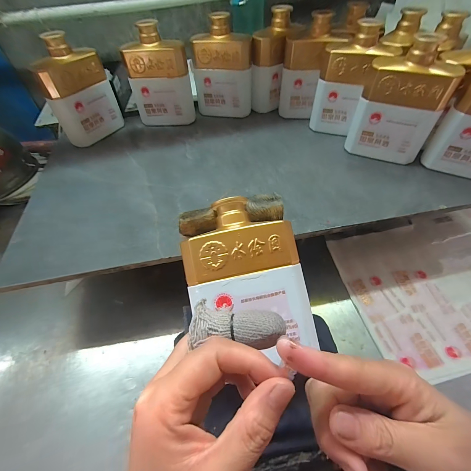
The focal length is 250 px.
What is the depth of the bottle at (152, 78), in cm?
49.6
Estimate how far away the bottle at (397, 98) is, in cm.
39.7
